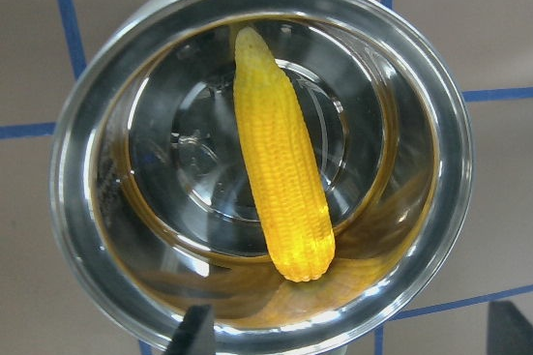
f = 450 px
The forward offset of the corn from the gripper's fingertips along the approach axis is 13 cm.
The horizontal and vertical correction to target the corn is 4 cm left and 5 cm up.
